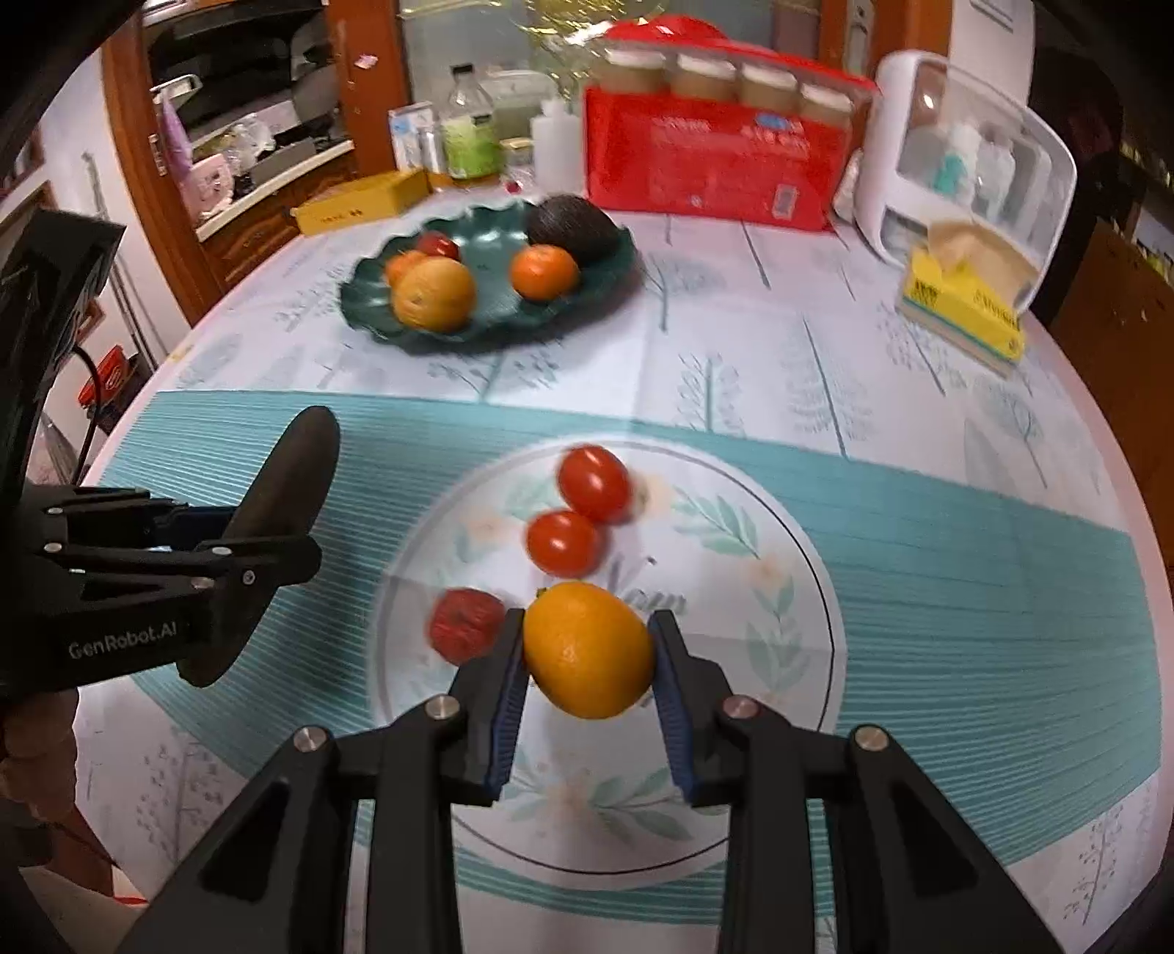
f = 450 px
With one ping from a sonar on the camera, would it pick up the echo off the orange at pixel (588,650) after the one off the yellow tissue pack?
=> no
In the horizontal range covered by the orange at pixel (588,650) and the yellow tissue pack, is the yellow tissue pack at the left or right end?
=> right
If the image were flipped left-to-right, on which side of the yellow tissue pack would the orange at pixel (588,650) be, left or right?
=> right
